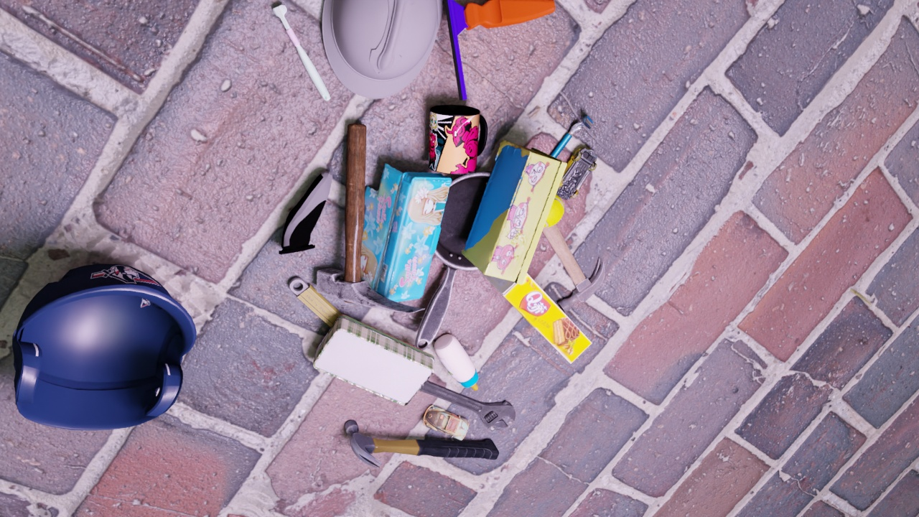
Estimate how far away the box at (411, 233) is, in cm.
114.0
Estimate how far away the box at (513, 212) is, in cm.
112.1
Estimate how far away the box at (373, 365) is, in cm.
121.6
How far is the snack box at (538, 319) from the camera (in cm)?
127.2
